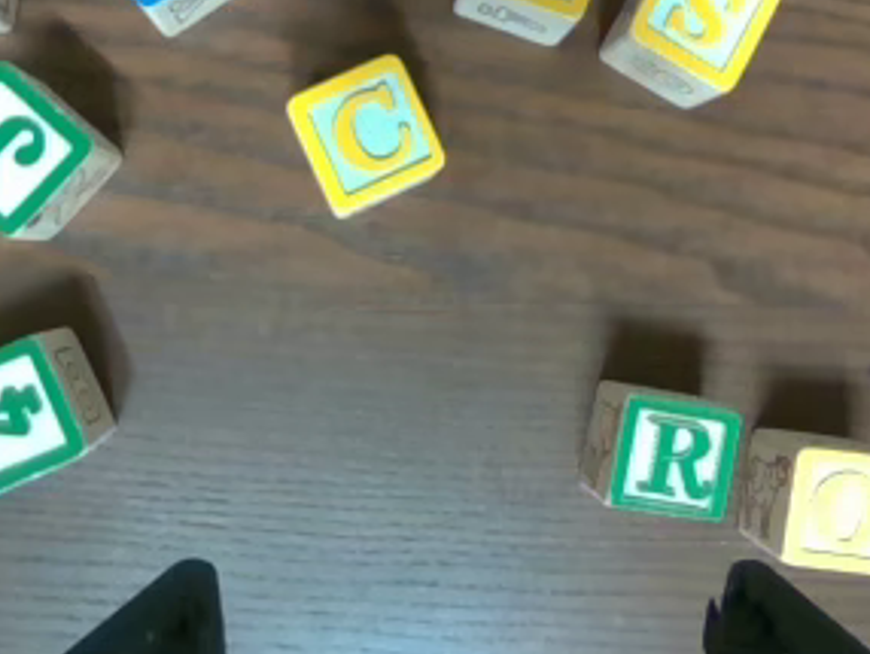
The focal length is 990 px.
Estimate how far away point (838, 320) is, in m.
0.278
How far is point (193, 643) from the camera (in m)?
0.084
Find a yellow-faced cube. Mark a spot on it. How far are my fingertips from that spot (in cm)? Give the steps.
Where the fingertips would meet: pixel (450, 618), depth ≈ 9.5 cm
Yellow-faced cube: pixel (369, 141), depth ≈ 23.4 cm
Forward = object depth - fingertip depth = 23.4 - 9.5 = 13.9 cm
Right of the fingertips ≈ -2.0 cm
Down from the fingertips ≈ -6.4 cm
Total distance = √(forward² + right² + down²) = √(13.9² + (-2.0)² + (-6.4)²) = 15.4 cm
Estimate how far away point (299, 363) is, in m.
0.261
